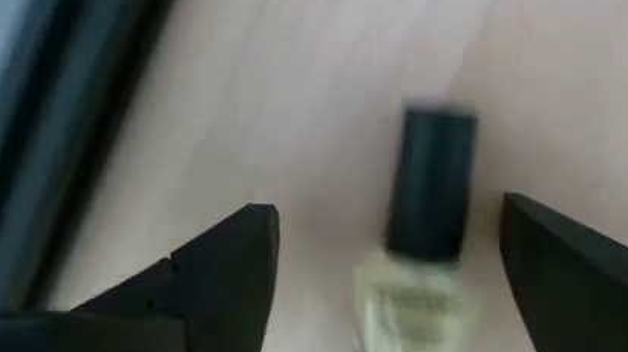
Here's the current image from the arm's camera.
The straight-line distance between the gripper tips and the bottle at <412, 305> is 2.4 centimeters.
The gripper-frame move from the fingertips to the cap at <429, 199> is 0.5 centimeters right, 1.3 centimeters up and 1.7 centimeters back.
